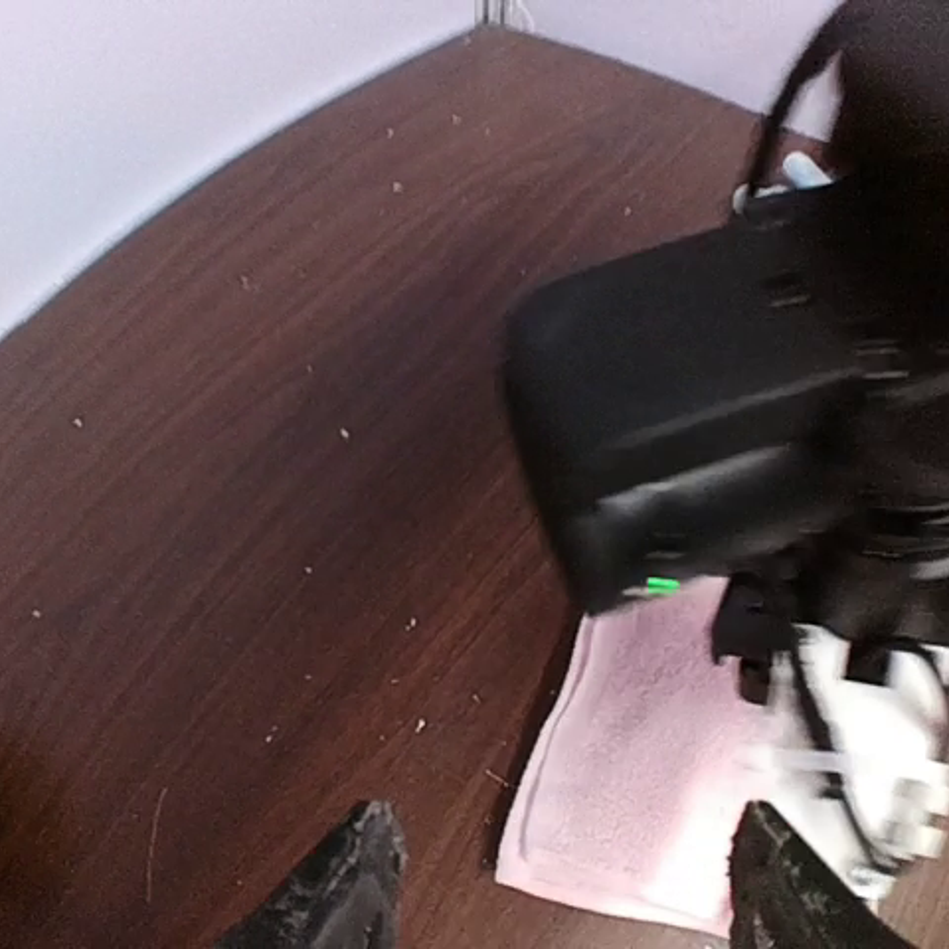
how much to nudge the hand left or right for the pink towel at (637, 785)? right by 0.033 m
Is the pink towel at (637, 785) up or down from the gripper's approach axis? down
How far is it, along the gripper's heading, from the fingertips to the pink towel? 0.128 m
